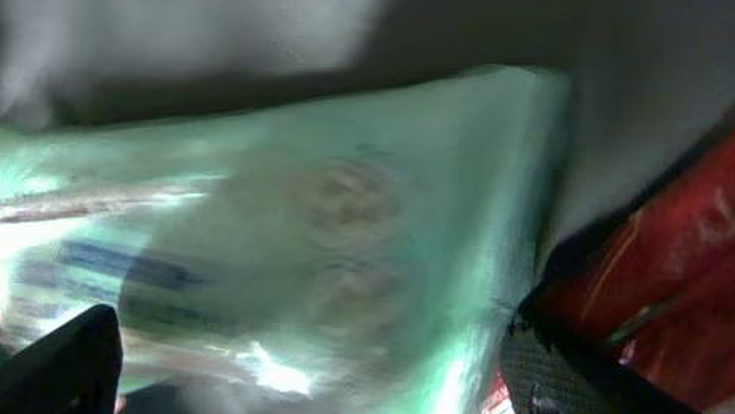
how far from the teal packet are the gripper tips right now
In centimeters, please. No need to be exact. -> Approximately 2cm
